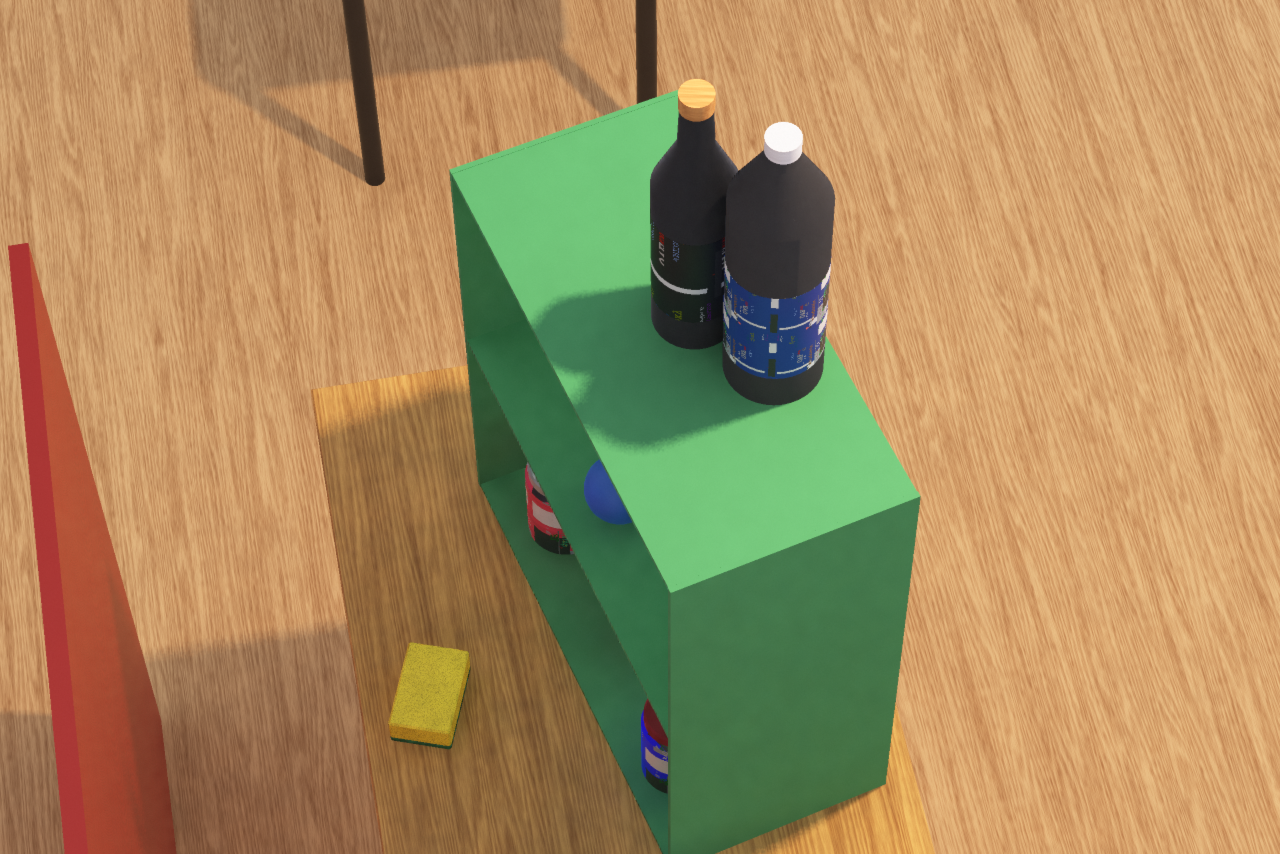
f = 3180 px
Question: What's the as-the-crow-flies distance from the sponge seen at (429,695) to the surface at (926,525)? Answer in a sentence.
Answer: The actual distance between the sponge seen at (429,695) and the surface at (926,525) is close to 3.6 ft.

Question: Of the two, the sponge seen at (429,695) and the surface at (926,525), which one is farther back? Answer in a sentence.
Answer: Seen from the camera, of the sponge seen at (429,695) and the surface at (926,525) the further one is the surface at (926,525).

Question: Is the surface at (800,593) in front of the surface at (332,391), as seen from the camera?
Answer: yes

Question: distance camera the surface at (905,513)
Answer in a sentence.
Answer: In this image, the depth of the surface at (905,513) is roughly 8.8 ft.

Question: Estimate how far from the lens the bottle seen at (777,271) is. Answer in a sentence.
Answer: The distance between the lens and the bottle seen at (777,271) is 8.4 ft.

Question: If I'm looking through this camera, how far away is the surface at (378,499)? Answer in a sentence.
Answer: In this image, the depth of the surface at (378,499) is roughly 10.8 ft.

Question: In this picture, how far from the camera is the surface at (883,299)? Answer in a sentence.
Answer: The distance between the lens and the surface at (883,299) is 14.0 ft.

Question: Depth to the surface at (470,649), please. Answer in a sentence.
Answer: Relative to the camera, the surface at (470,649) sits at a depth of 10.5 ft.

